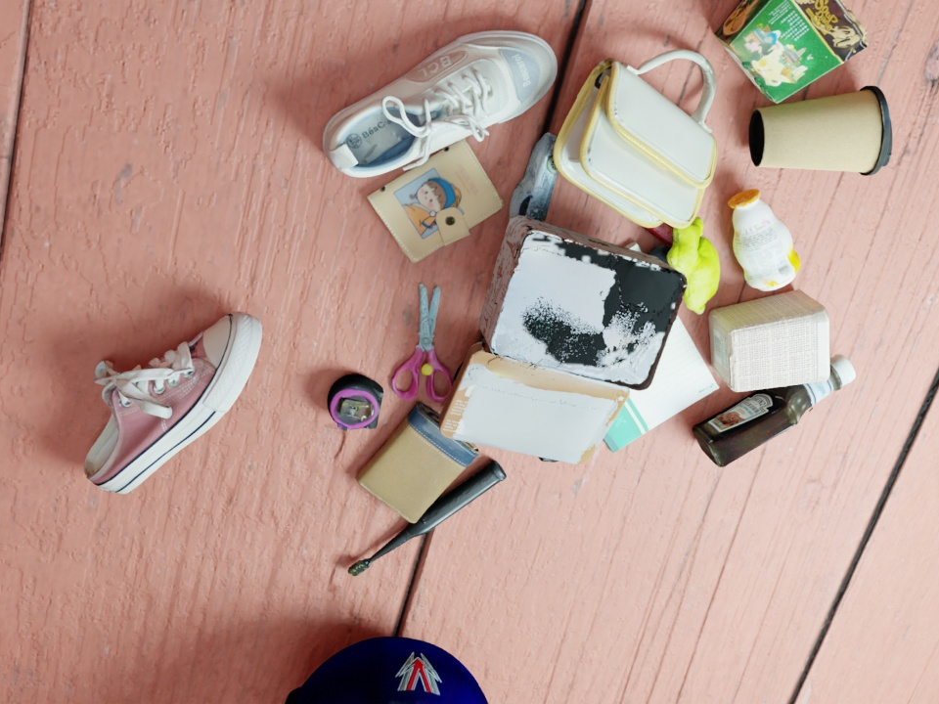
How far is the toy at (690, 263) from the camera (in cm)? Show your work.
Edge pixels: (672, 230), (705, 307)
Physical size across the view ≈ 9.1 cm
Size in the image = √((705 - 672)² + (307 - 230)²) = 84 px
Focal length ≈ 900 px
Distance from the camera = focal length · physical size / size in the image = 900 · 9.1 / 84 = 97.5 cm
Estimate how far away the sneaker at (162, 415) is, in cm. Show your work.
Edge pixels: (84, 468), (262, 325)
Physical size across the view ≈ 22.3 cm
Size in the image = √((262 - 84)² + (468 - 325)²) = 228 px
Distance from the camera = focal length · physical size / size in the image = 900 · 22.3 / 228 = 88.0 cm
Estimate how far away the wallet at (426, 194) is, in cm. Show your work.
Edge pixels: (389, 232), (486, 172)
Physical size across the view ≈ 11.5 cm
Size in the image = √((486 - 389)² + (232 - 172)²) = 114 px
Distance from the camera = focal length · physical size / size in the image = 900 · 11.5 / 114 = 90.8 cm
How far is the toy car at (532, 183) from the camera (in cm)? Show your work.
Edge pixels: (549, 133), (526, 217)
Physical size across the view ≈ 8.9 cm
Size in the image = √((549 - 526)² + (217 - 133)²) = 87 px
Distance from the camera = focal length · physical size / size in the image = 900 · 8.9 / 87 = 92.1 cm
